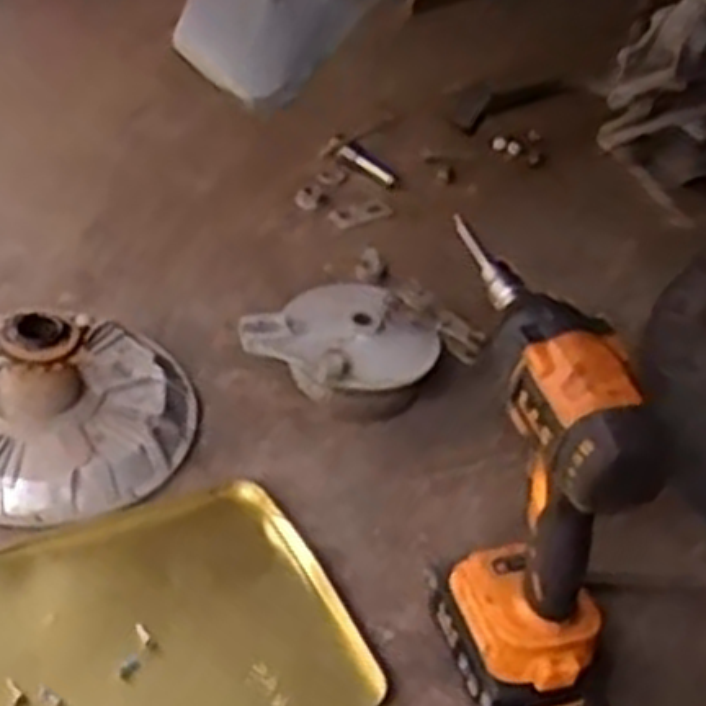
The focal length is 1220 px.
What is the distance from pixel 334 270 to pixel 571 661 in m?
0.487

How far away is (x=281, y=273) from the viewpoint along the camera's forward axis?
108.2 cm

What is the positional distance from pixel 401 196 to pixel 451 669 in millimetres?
561

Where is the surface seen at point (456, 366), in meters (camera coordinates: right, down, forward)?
(0.082, 0.011, 0.977)

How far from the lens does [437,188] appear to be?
1.283 metres

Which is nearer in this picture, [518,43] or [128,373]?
[128,373]

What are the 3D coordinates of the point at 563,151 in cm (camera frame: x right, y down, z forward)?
(23.3, -22.4, 138.8)

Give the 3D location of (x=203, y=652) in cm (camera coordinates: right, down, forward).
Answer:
(-9.5, 19.1, 76.2)

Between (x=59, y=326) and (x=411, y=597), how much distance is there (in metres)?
0.316

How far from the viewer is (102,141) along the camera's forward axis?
1.274m

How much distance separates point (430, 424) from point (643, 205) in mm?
501

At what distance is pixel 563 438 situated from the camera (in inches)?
24.79

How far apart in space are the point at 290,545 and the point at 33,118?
0.671 meters

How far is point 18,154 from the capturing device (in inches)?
47.68

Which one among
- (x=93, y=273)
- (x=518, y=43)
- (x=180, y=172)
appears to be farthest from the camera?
(x=518, y=43)

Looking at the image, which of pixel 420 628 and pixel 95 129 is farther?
pixel 95 129

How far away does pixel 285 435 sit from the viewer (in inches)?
36.67

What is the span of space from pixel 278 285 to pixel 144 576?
0.347 metres

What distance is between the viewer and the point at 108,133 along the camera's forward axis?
128.9 cm

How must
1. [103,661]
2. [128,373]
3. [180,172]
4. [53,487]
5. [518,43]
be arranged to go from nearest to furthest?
[103,661] < [53,487] < [128,373] < [180,172] < [518,43]

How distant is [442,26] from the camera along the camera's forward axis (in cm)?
142.5

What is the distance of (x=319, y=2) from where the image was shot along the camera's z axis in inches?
27.28

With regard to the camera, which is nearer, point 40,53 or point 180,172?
point 180,172
